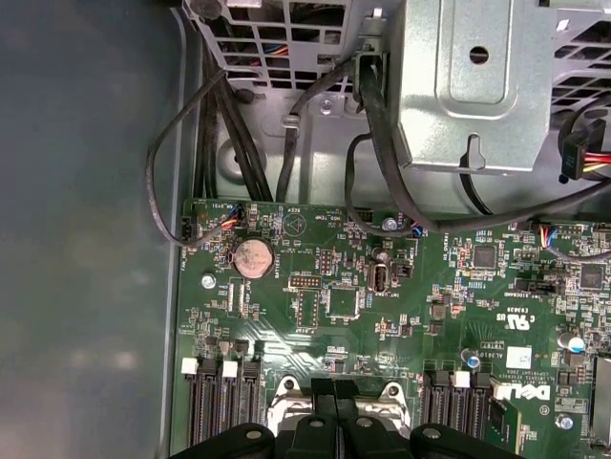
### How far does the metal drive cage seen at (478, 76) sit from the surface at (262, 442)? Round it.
Estimated: 13 cm.

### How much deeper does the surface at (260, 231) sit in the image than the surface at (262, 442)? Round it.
Close to 10 cm.

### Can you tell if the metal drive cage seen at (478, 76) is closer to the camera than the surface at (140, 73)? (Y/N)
Y

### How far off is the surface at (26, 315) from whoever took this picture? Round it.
Depth: 10 cm.

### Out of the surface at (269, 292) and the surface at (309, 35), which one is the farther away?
The surface at (269, 292) is the farther one.

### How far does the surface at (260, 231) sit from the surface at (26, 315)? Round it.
Approximately 12 cm.

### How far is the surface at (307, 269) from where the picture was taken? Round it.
The depth is 20 cm.

